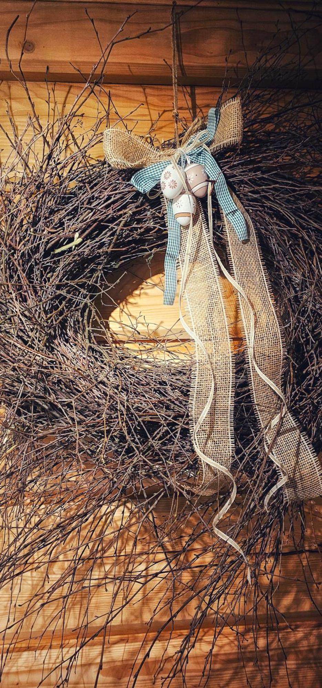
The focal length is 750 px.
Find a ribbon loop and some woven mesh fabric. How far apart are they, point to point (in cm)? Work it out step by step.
Ribbon loop: pixel (220, 190), depth: about 75.6 cm
Woven mesh fabric: pixel (216, 349), depth: about 74.3 cm
Difference across the image: about 16.1 cm
Depth difference = 75.6 - 74.3 = 1.3 cm
Distance = sqrt(difference across the image^2 + depth difference^2) = sqrt(16.1^2 + 1.3^2) = 16.2 cm
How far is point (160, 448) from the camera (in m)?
0.745
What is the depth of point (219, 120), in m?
0.768
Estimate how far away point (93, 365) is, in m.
0.762
